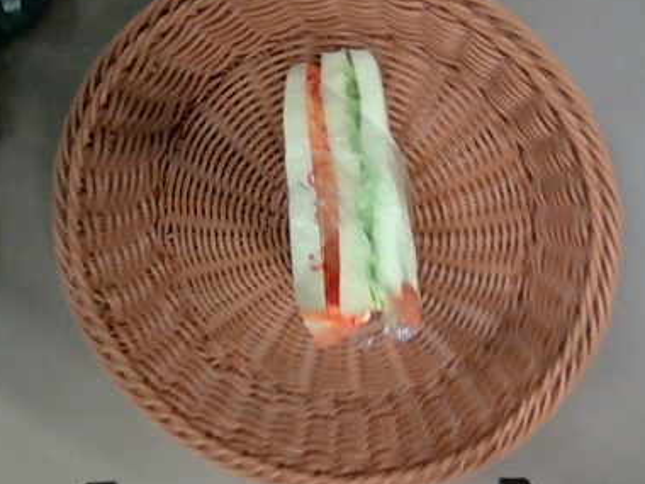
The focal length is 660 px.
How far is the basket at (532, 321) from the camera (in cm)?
33.3
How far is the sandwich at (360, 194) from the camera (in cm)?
29.3
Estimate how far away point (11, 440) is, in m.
0.45
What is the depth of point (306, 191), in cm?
29.1
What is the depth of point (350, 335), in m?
0.27
